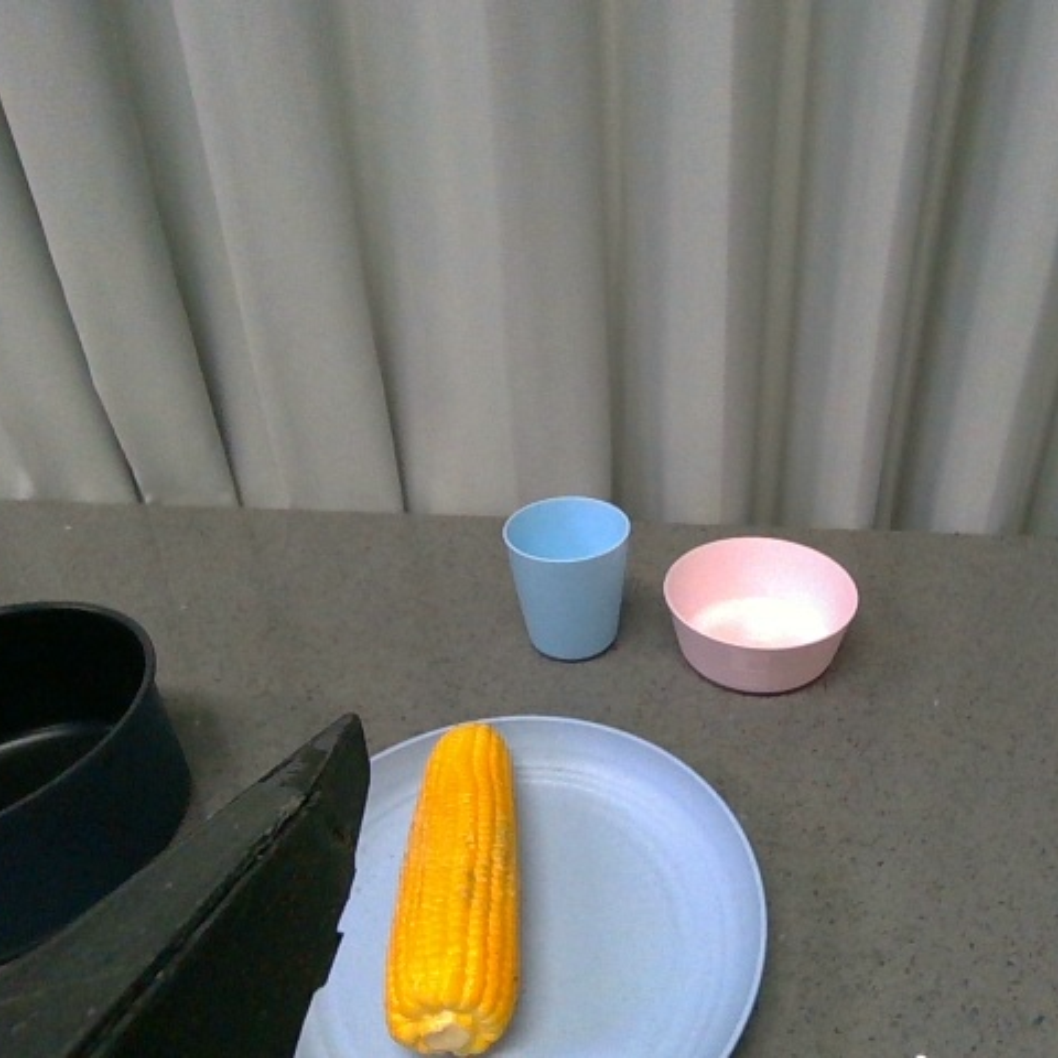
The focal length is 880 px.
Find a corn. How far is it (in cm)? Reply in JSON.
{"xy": [452, 953], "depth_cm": 33.2}
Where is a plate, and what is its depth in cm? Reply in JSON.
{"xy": [644, 926], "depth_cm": 39.0}
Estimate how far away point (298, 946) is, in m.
0.084
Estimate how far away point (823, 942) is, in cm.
38.9
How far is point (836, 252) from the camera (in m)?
0.630
